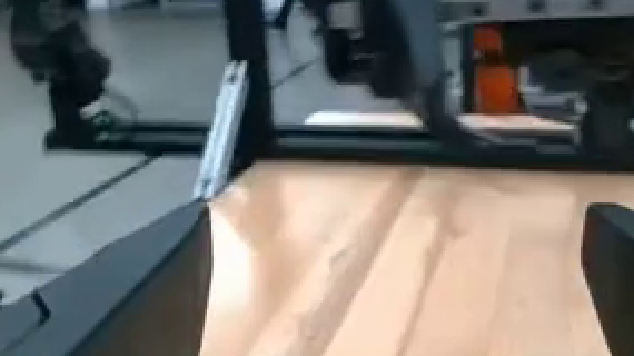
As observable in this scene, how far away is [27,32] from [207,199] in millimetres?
310

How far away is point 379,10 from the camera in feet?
0.811

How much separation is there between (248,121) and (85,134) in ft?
0.739

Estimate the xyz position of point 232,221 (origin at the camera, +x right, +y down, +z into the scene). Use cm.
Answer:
(-7.4, 3.7, 64.0)

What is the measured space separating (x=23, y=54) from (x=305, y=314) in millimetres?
519

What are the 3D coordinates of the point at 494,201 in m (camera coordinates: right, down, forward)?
(0.157, 0.019, 0.637)

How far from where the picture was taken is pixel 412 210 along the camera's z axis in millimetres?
630

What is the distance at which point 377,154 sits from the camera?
2.436 ft

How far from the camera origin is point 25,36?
2.641 feet

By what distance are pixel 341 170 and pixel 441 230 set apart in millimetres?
178

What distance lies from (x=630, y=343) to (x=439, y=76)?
0.378 ft

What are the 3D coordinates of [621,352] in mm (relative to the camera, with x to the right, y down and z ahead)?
(40, 23, 97)

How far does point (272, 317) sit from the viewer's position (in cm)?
48.5

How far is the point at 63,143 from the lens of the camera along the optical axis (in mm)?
869

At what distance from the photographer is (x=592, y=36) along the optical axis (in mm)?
253

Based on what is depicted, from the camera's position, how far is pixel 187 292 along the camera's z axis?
95 millimetres

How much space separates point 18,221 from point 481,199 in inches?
98.71

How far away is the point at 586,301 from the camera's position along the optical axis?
472mm
